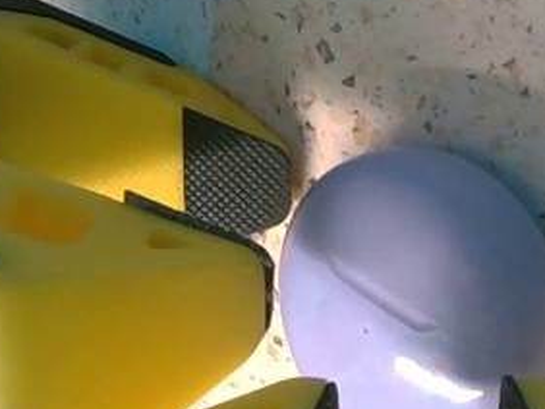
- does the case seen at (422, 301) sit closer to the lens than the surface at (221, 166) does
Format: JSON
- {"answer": true}
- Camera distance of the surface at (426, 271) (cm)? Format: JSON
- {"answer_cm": 10.1}
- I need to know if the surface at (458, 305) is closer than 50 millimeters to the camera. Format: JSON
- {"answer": false}
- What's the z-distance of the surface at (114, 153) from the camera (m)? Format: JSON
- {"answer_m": 0.145}
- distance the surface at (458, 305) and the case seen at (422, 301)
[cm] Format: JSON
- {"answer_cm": 0.5}
